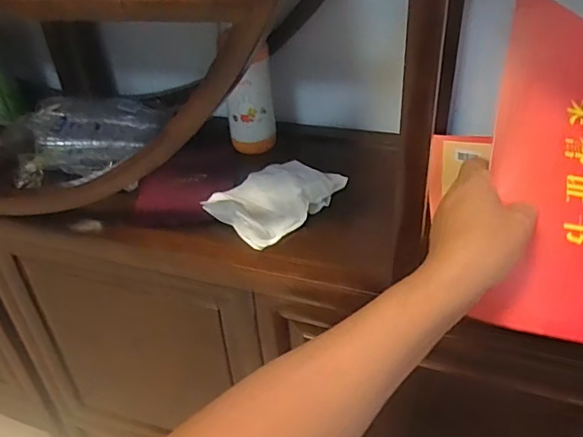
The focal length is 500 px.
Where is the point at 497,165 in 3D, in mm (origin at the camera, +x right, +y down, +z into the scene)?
(163, -43, 405)

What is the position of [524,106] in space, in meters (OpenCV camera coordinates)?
(0.193, -0.094, 0.422)

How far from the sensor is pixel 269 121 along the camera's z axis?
2.452 feet

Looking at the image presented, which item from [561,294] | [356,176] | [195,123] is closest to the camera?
[561,294]

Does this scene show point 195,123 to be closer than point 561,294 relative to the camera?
No

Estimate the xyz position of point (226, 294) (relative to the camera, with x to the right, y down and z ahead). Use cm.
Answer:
(-8.2, 9.4, 63.3)

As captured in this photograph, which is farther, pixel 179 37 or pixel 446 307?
pixel 179 37

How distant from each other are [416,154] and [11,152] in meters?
0.628

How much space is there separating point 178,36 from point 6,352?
72.8 centimetres

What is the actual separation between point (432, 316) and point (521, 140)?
0.179 meters

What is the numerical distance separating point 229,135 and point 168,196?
146 mm

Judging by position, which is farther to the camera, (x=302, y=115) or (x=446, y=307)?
(x=302, y=115)

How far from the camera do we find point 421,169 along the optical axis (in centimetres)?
42.1

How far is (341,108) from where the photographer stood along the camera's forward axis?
0.819 metres

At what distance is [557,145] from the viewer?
430 millimetres

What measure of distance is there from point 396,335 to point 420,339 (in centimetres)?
1.9

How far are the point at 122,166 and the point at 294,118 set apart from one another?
1.105 ft

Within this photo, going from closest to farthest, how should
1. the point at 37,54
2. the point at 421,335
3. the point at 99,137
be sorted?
the point at 421,335 → the point at 99,137 → the point at 37,54

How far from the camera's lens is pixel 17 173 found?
0.719 m

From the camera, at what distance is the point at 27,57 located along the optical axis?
0.922 metres

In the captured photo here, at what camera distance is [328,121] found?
828 millimetres

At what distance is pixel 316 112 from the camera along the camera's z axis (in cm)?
81.6

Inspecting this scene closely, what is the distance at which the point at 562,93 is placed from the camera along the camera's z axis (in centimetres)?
44.0
